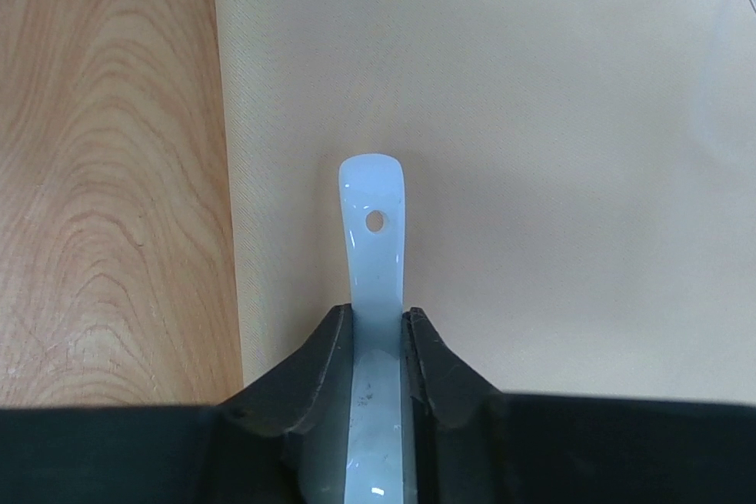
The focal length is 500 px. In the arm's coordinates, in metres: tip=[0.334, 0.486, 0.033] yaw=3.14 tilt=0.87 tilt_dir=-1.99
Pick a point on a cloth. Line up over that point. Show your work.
Cloth: pixel (641, 242)
Where the gripper would land: (370, 320)
Gap right in the picture ≈ 0.123 m
Gap up in the picture ≈ 0.019 m
Picture right, in the arm's axes = (cos(yaw), sin(yaw)) = (cos(3.14), sin(3.14)) = (-1.000, 0.002)
Picture up, in the arm's axes = (-sin(yaw), cos(yaw)) = (-0.002, -1.000)
Move = gap right × picture right + gap up × picture up = 0.123 × (-1.000, 0.002) + 0.019 × (-0.002, -1.000) = (-0.123, -0.019) m
New position = tip + move = (0.334, 0.486) + (-0.123, -0.019) = (0.211, 0.467) m
Length of the move = √((-0.123)² + (-0.019)²) = 0.124 m
Lined up before the move (within 0.02 m)? 0.124 ≥ 0.02, so no
